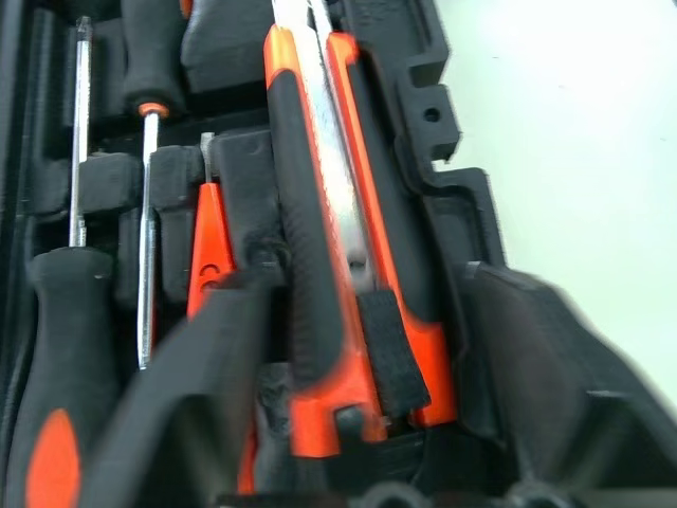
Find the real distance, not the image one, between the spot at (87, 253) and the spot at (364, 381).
About 0.088 meters.
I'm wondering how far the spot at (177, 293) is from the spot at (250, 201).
About 0.035 meters.
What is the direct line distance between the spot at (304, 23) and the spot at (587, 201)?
About 0.110 meters.
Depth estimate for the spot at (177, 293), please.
About 0.122 meters.
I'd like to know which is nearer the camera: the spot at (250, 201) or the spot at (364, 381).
The spot at (364, 381).
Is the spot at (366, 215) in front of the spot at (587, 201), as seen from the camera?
Yes.
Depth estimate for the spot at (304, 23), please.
About 0.135 meters.
